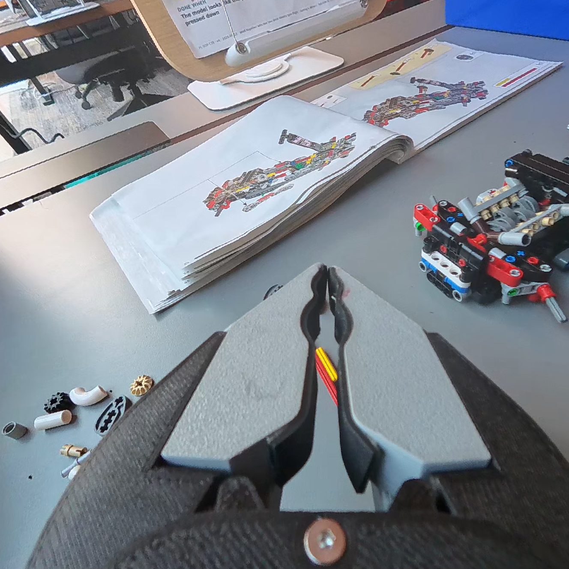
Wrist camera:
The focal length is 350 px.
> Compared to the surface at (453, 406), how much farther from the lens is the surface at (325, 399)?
Behind the surface at (453, 406), at a greater camera distance, sits the surface at (325, 399), by 11.5 centimetres.
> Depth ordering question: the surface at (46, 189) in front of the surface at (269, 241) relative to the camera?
Nope.
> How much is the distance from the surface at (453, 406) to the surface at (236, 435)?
The surface at (453, 406) and the surface at (236, 435) sit about 4.6 centimetres from each other.
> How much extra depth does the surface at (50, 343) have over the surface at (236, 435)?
From the viewpoint, the surface at (50, 343) is farther than the surface at (236, 435) by approximately 19.9 centimetres.
